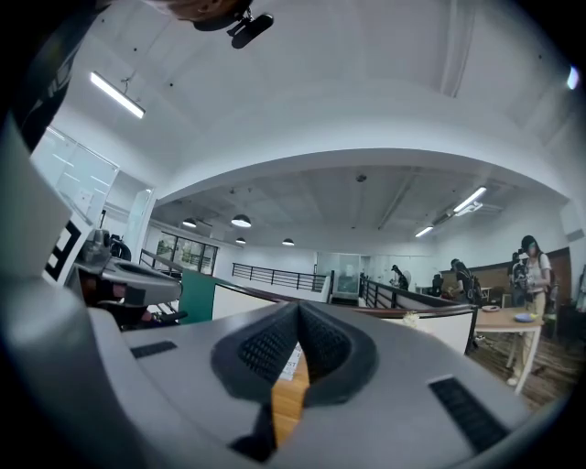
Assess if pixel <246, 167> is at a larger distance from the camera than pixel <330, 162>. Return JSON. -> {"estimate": true}
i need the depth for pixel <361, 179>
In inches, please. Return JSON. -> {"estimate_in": 91}
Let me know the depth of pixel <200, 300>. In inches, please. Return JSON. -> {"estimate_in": 39}
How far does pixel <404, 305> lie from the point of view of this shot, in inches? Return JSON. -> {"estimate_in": 60}
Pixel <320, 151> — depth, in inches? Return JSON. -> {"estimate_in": 42}
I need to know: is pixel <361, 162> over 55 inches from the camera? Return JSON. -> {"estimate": false}
